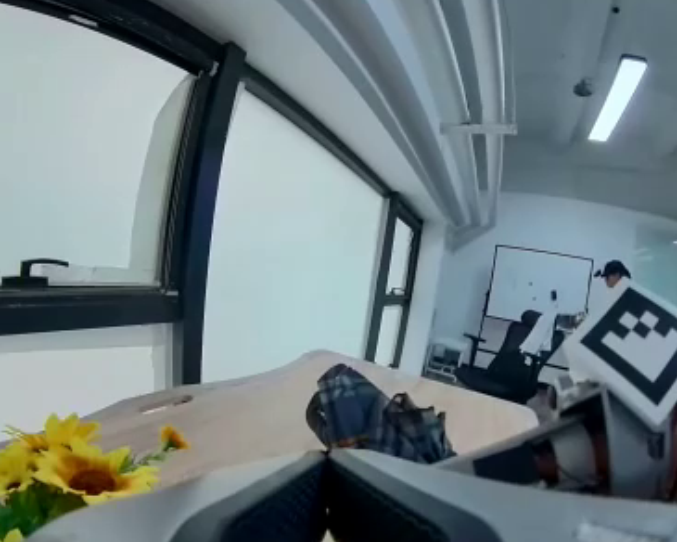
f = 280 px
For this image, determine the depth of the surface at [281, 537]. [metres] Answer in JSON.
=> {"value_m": 0.062}
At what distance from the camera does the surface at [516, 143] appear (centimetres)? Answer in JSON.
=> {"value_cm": 323.2}
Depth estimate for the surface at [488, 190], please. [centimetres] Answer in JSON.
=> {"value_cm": 234.2}
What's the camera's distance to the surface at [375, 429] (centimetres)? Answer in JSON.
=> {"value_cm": 17.1}
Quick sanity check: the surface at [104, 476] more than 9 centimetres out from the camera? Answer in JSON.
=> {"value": true}
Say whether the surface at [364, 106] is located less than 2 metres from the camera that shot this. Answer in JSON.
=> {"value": true}
